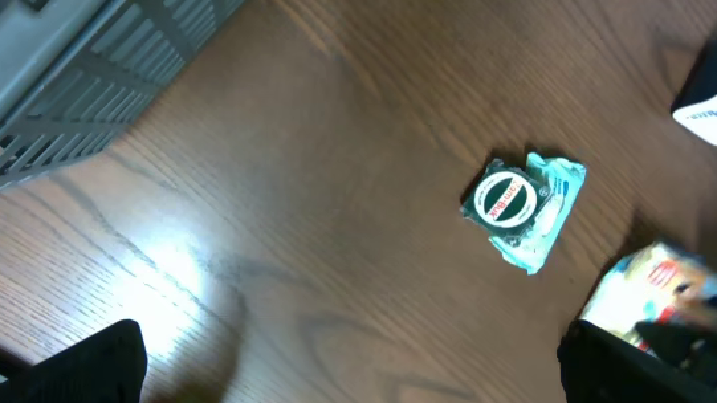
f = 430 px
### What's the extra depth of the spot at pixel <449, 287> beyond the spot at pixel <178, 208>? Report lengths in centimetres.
6.7

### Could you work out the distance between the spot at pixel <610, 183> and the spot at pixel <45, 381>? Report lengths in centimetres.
52.9

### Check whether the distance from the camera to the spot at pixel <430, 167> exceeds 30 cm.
yes

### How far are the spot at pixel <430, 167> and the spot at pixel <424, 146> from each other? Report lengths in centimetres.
2.2

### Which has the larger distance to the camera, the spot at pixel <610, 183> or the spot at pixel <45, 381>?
spot at pixel <610, 183>

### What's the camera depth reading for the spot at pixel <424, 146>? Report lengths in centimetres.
42.7

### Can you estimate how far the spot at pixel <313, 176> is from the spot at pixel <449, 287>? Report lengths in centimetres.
18.2

